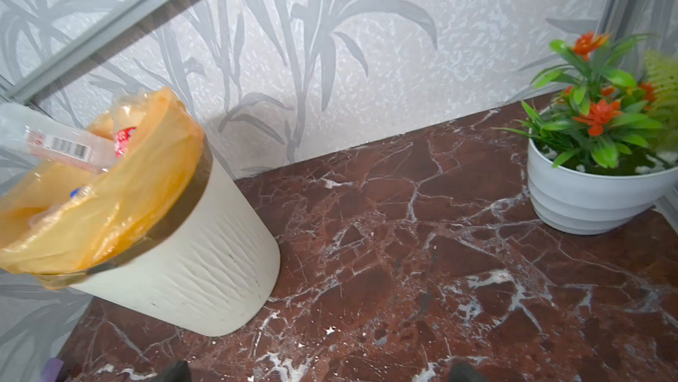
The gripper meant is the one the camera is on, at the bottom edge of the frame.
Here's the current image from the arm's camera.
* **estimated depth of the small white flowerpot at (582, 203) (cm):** 27.8
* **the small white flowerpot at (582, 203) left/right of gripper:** right
